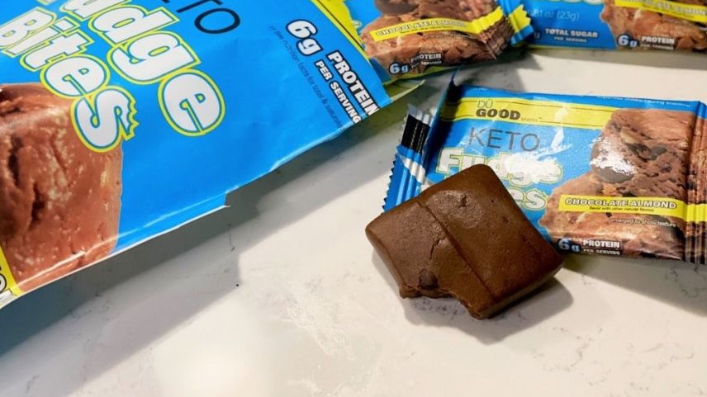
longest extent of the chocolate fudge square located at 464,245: 2.1 in
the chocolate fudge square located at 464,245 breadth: 1.4 in
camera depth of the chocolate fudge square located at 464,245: 13.0 in
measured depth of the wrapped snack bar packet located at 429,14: 14.8 in
